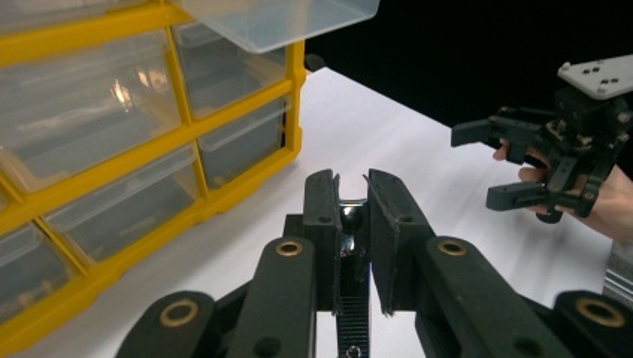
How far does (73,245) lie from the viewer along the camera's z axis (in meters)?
0.251

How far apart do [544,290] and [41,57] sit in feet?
1.495

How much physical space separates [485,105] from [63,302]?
129.7cm

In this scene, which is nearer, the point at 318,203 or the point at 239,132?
the point at 318,203

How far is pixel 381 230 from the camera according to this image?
75mm

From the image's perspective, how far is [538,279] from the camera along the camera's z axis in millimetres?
343

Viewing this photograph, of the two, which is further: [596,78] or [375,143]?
[375,143]

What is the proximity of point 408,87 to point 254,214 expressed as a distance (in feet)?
3.863

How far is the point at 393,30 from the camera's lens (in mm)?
1279

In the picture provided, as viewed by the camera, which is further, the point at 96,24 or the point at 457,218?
the point at 457,218

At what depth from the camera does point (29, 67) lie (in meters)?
0.171

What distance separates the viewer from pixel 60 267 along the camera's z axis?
253 mm

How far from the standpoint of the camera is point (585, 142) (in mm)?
276

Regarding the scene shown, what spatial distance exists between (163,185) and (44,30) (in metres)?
0.149

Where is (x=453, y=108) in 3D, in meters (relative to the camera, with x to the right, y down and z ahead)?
(0.538, -0.282, 1.277)

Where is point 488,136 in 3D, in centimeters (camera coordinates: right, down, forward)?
(18.2, -4.5, 34.0)

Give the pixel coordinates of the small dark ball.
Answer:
(348,220)

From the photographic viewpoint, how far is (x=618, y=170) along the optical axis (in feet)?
0.930
